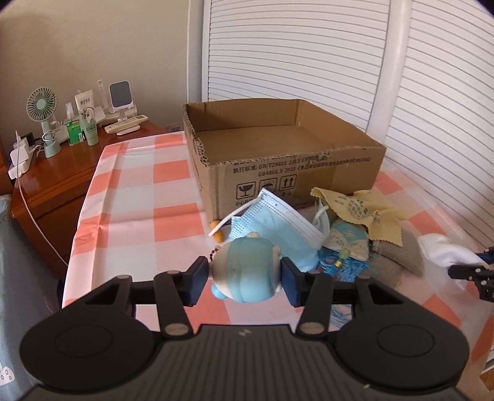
When the blue face mask is moved over to the cardboard box at pixel x=289, y=146, does it end up farther from the camera or closer to it?

farther

Is the blue-and-white plush toy narrow enough to fit between fingers that open to 6.7 centimetres? True or false?

True.

For the blue face mask to reach the cardboard box at pixel x=289, y=146, which vertical direction in the image does it need to move?

up

